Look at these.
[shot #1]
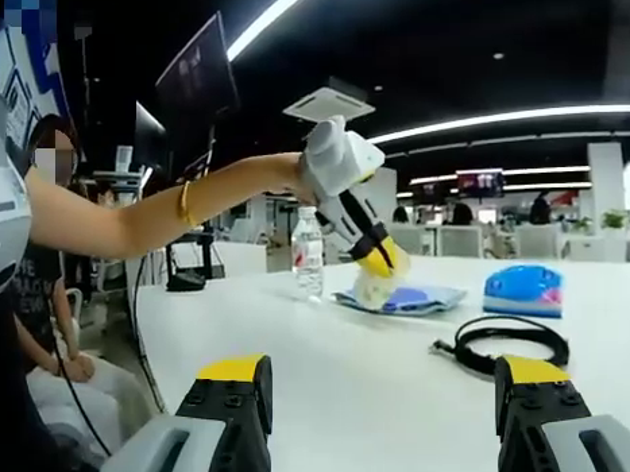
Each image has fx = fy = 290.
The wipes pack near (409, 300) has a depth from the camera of 45 cm.
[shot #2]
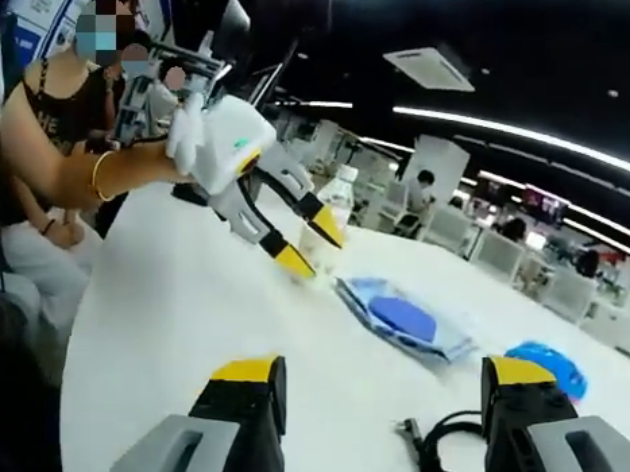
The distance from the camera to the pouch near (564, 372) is 22 cm.
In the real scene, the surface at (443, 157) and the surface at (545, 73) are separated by 257 cm, point to point.
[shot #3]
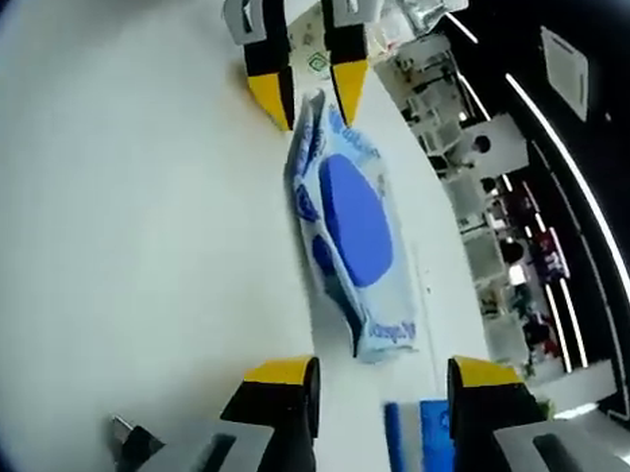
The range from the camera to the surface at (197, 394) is 9 cm.
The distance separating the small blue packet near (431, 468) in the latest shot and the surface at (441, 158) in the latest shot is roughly 376 cm.
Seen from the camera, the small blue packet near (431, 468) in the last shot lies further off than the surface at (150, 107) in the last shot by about 3 cm.
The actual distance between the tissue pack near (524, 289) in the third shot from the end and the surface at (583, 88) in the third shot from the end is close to 437 cm.
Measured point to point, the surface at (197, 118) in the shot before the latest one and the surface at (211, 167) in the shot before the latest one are 4 cm apart.
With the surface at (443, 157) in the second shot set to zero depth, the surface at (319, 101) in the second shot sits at 105 cm.
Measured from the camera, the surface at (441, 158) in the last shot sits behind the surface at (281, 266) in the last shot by 320 cm.
